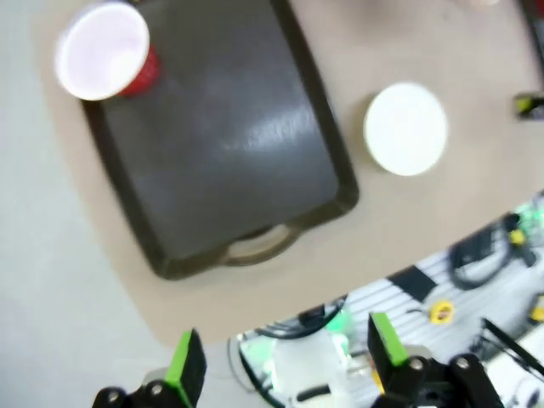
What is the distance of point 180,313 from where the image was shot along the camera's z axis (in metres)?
0.42

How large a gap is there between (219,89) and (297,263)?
0.834 ft

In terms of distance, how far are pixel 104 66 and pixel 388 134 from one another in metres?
0.30

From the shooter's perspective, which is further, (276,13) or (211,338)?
(211,338)

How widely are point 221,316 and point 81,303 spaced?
26.4cm

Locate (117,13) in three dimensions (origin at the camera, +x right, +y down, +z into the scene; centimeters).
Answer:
(-12.8, -17.1, 20.7)

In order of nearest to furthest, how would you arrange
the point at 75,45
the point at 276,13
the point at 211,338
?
the point at 75,45
the point at 276,13
the point at 211,338

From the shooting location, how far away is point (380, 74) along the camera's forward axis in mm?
376

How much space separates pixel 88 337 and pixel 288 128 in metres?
0.52

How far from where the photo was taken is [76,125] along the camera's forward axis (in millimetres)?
334

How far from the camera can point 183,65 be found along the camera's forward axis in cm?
32.9

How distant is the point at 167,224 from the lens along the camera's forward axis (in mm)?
380

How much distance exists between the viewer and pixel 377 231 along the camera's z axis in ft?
1.45

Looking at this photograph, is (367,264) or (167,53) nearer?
(167,53)

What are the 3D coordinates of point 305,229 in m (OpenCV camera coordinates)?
(0.049, 0.024, 0.375)

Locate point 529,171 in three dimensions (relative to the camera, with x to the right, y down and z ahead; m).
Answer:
(0.537, -0.080, 0.460)

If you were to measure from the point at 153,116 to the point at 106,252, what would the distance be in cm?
19.4

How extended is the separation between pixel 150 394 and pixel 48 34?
44.4cm

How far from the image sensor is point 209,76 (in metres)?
0.34

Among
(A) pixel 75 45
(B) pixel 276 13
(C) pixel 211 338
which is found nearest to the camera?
(A) pixel 75 45

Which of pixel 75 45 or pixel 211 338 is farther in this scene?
pixel 211 338

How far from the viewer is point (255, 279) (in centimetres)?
42.6

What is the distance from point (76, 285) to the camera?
1.459 ft
